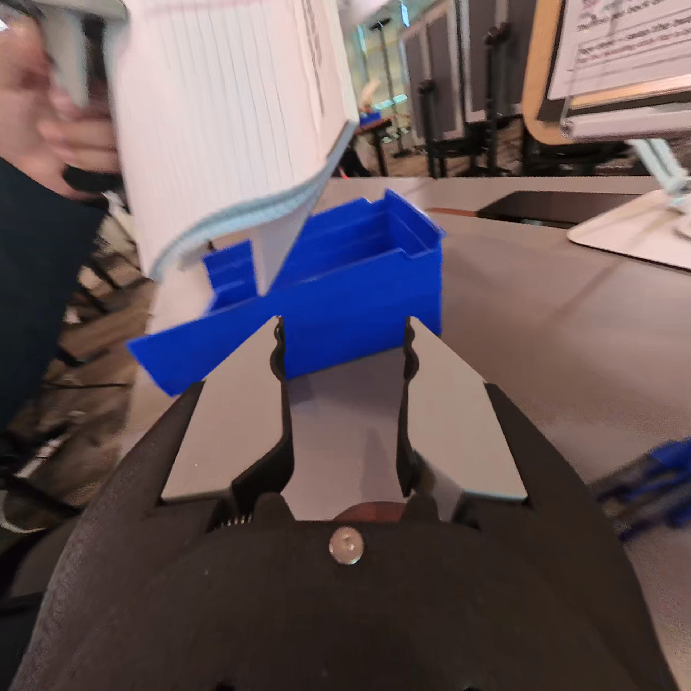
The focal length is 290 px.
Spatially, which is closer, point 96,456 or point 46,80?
point 46,80

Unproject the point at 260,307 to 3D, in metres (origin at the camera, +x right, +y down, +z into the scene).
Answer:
(-0.070, -0.032, 0.240)

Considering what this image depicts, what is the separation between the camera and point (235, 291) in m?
0.437

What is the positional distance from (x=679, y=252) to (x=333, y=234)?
0.363m

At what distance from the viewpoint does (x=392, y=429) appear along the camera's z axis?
0.734ft

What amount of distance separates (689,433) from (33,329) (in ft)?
1.672

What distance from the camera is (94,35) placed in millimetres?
192

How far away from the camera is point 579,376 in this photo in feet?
0.687

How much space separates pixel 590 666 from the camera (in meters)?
0.038

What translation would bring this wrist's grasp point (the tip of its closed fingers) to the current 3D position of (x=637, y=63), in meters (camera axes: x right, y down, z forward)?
(0.223, -0.201, 0.069)

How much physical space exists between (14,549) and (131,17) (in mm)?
1568

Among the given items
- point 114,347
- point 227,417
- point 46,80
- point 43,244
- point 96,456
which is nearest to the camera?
point 227,417

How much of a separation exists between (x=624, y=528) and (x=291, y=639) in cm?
17.5

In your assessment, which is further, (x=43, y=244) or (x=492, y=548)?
(x=43, y=244)

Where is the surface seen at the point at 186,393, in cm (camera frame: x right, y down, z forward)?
(-4.7, 1.4, 8.6)

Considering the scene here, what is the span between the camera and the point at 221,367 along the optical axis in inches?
3.83

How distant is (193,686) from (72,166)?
13.26 inches

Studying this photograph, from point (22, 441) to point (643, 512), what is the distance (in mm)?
2419

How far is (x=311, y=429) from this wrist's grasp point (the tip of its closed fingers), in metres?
0.132

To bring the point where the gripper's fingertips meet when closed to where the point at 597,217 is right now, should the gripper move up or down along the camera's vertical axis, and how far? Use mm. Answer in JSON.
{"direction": "up", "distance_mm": 144}

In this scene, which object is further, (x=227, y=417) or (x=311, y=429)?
(x=311, y=429)

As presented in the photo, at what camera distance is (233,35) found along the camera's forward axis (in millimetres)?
147

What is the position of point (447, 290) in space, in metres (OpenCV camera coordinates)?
(0.121, -0.066, 0.346)

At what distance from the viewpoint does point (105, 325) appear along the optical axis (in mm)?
3166

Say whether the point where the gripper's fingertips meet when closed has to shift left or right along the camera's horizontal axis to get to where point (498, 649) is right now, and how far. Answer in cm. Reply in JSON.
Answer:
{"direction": "right", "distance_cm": 2.1}

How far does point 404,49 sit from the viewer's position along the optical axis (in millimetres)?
919

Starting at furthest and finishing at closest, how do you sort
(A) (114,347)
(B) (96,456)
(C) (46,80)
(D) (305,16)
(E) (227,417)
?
(A) (114,347) > (B) (96,456) > (C) (46,80) > (D) (305,16) > (E) (227,417)
